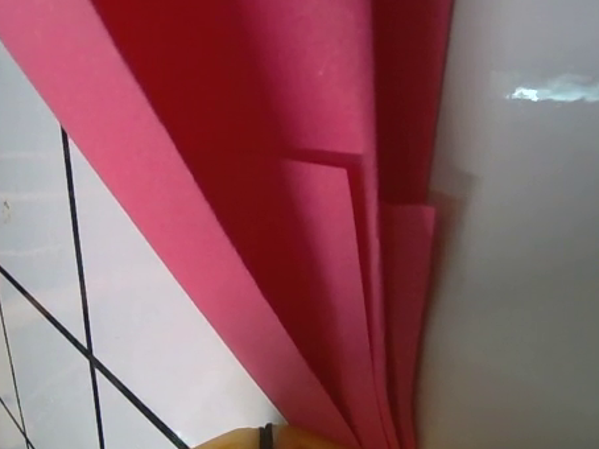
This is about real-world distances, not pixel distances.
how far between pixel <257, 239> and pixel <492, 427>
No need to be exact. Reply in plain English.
They're about 4 centimeters apart.
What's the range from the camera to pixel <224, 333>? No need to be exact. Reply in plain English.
Approximately 9 centimeters.
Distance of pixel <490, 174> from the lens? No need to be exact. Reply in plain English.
Depth: 6 centimeters.
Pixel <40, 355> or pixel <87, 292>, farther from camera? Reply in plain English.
Pixel <40, 355> is further.
